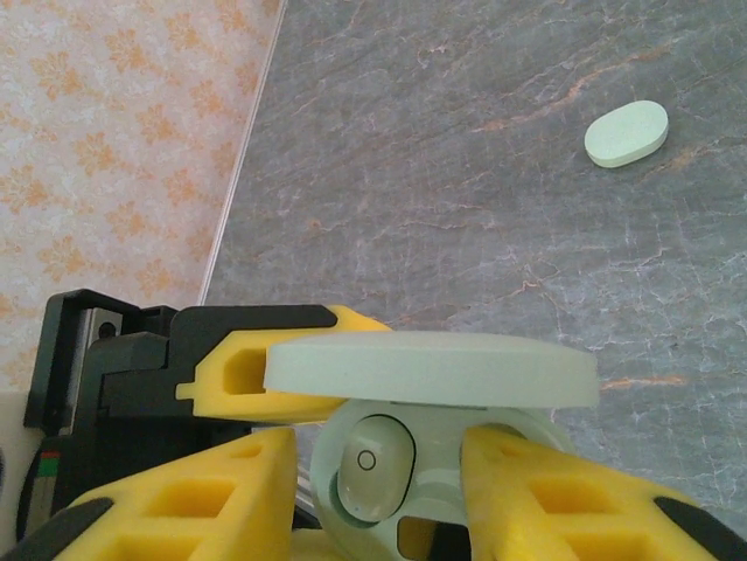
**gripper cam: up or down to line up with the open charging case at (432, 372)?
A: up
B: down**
A

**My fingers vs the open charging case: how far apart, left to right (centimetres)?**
0.7 cm to the right.

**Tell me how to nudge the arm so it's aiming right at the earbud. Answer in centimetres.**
0.2 cm to the left, 0.6 cm down.

